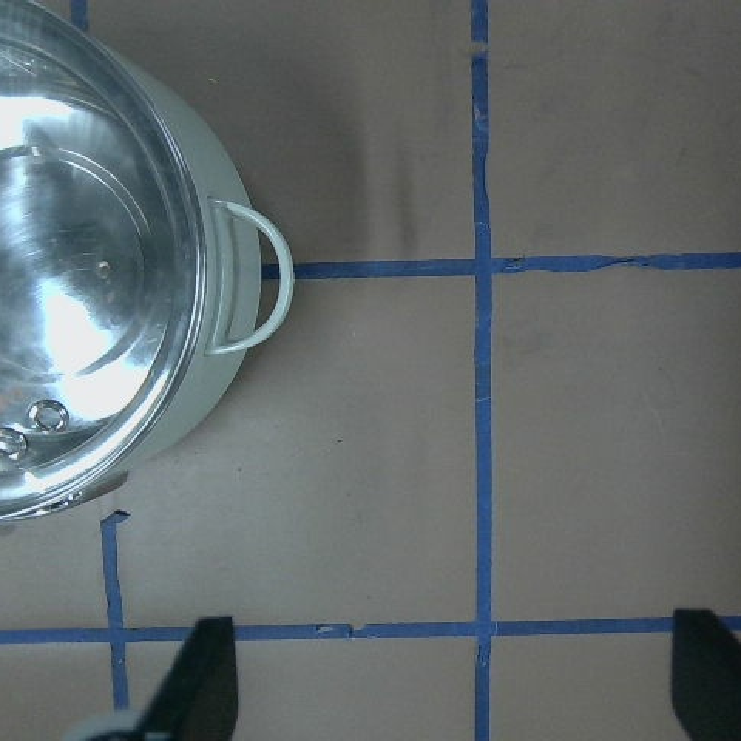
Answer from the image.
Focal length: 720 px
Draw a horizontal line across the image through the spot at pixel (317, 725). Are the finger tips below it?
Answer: No.
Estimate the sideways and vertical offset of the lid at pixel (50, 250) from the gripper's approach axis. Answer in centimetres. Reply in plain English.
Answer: Aligning the claw with the lid at pixel (50, 250) in gripper coordinates takes 21 centimetres left and 10 centimetres up.
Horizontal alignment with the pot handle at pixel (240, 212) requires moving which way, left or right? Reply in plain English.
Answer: Relative to the end effector, the pot handle at pixel (240, 212) falls on the left.
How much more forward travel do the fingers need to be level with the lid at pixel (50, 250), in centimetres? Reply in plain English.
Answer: The along-axis distance from the fingertips to the lid at pixel (50, 250) works out to 26 centimetres.
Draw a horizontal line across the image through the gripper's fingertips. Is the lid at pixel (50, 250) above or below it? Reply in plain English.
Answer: In the image, the lid at pixel (50, 250) is above the gripper's fingertips.
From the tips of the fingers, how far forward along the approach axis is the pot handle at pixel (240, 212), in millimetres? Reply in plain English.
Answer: Looking down the gripper's axis, the fingertips are behind the pot handle at pixel (240, 212) by 182 millimetres.
